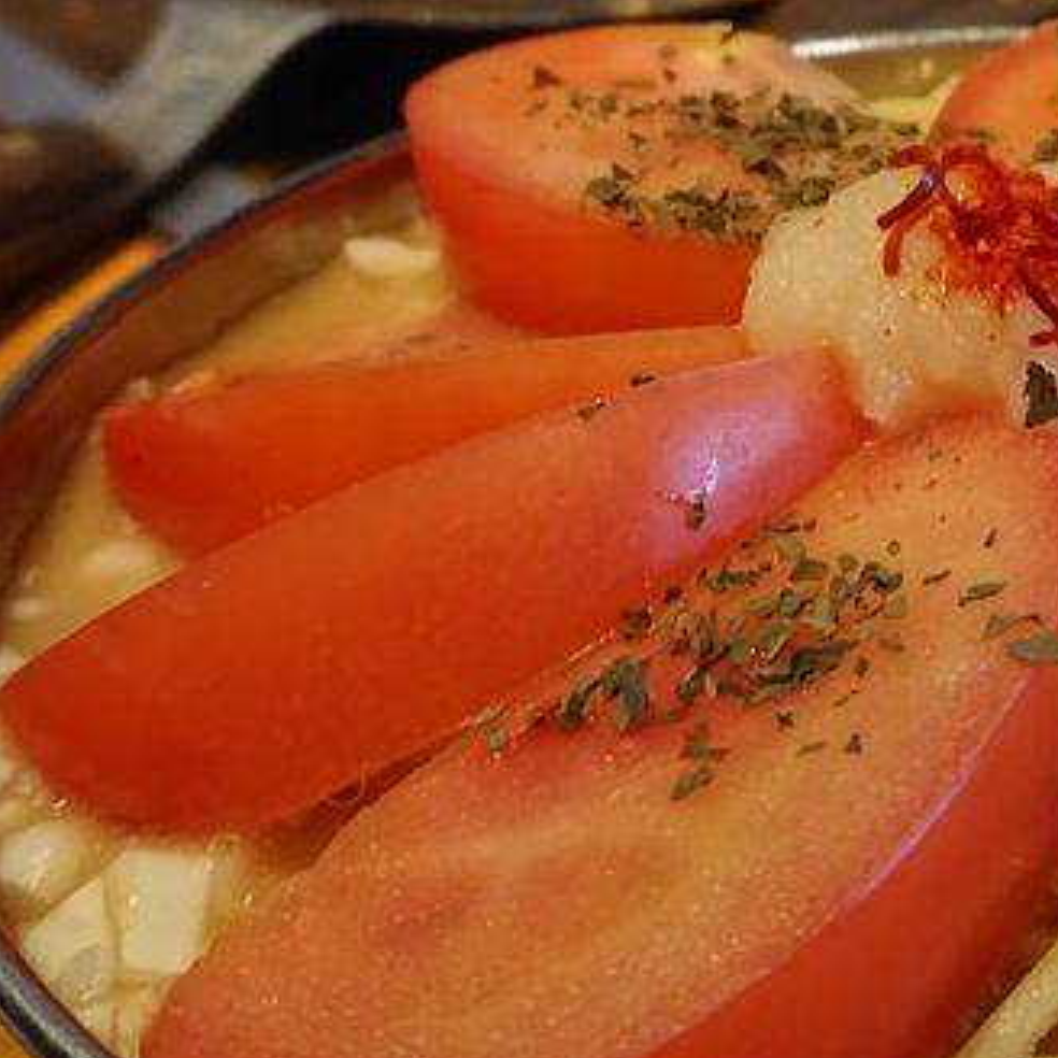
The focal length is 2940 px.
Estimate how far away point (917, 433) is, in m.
0.20
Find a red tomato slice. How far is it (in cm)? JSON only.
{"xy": [414, 595], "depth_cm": 19.9}
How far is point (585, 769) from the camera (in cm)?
18.7
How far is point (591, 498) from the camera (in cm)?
19.9
